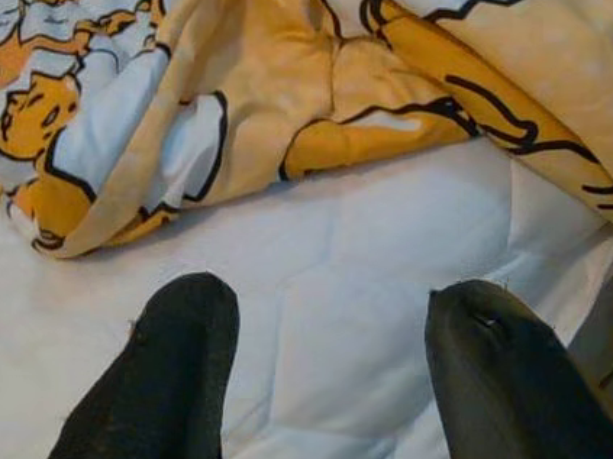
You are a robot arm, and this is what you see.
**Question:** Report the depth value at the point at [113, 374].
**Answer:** Roughly 7.2cm from the viewpoint.

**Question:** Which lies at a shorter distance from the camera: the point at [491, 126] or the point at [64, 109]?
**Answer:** It's the point at [491, 126].

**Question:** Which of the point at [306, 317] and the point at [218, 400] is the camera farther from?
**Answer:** Probably the point at [306, 317].

